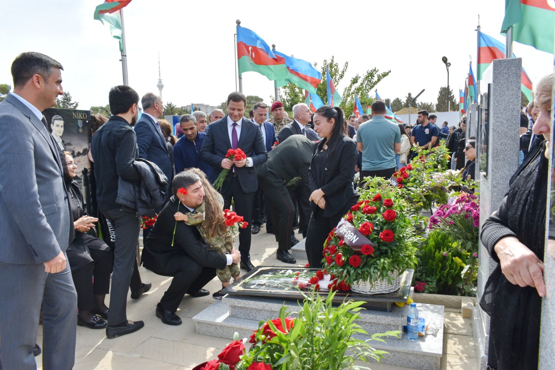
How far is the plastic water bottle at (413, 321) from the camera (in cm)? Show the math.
Opposite edges: (412, 302), (412, 340)
Actual size: about 27.8 cm
Size in the image = 340 - 302 = 38 px
Focal length: about 420 px
Distance = focal length * actual size / size in the image = 420 * 27.8 / 38 = 307.3 cm
